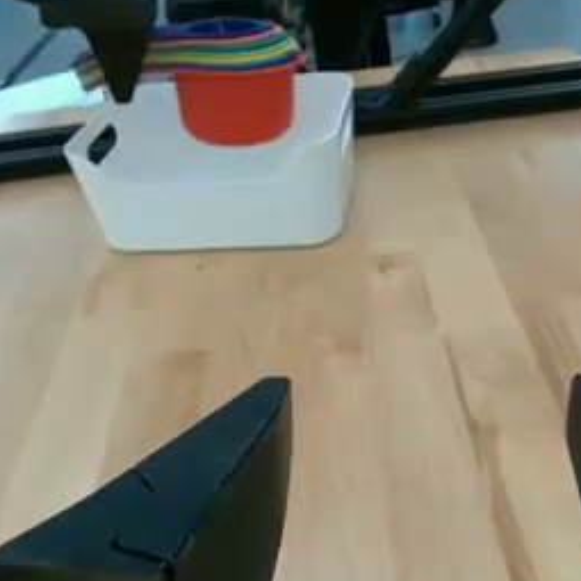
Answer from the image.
### Let me know the length of the red cup.
Looks like 7.7cm.

### The red cup is how far from the camera?
About 48.8cm.

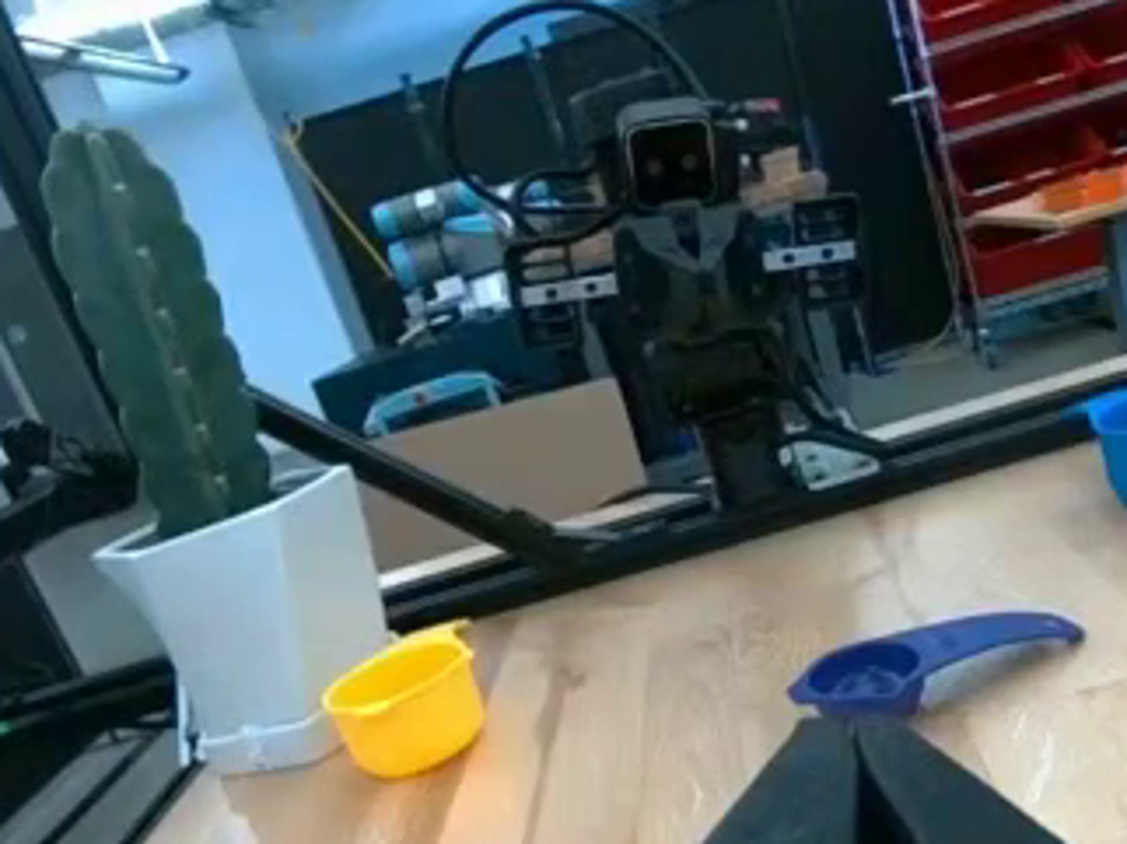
### The yellow cup is how far from the camera?
About 55.2cm.

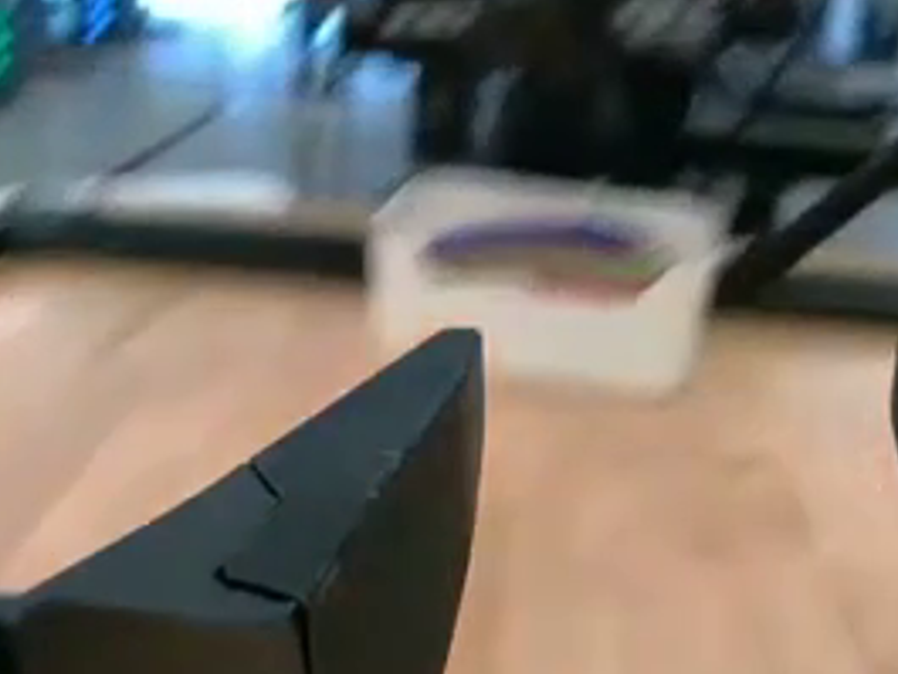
### The white basket at (608, 340) is how far from the camera?
About 60.1cm.

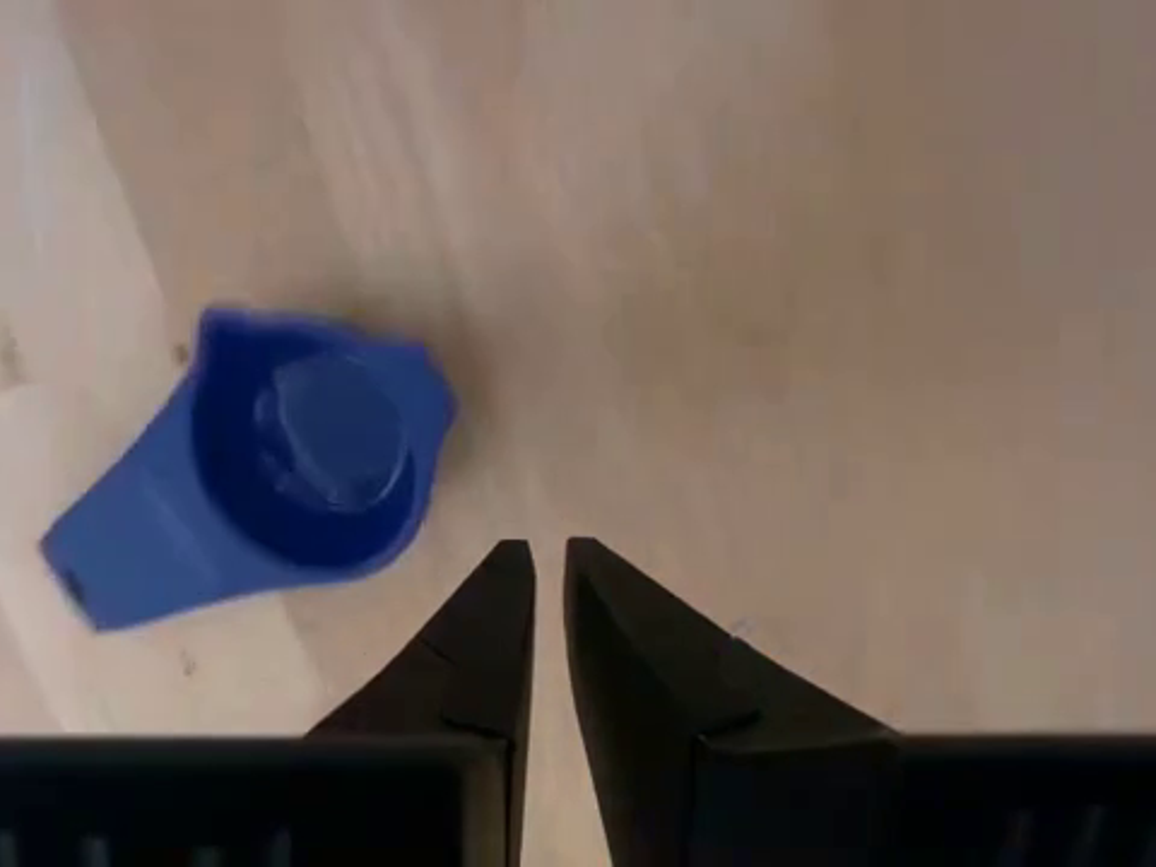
### The blue cup is how far from the camera?
About 16.0cm.

